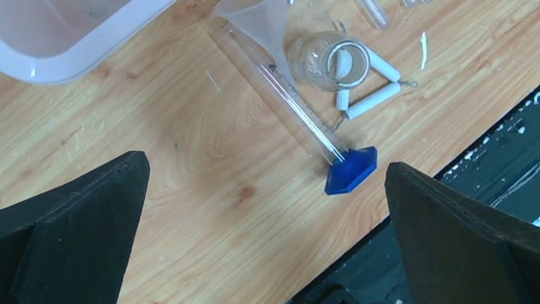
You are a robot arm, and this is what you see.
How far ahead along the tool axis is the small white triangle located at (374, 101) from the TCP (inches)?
~6.6 inches
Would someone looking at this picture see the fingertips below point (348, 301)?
no
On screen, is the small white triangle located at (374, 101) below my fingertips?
no
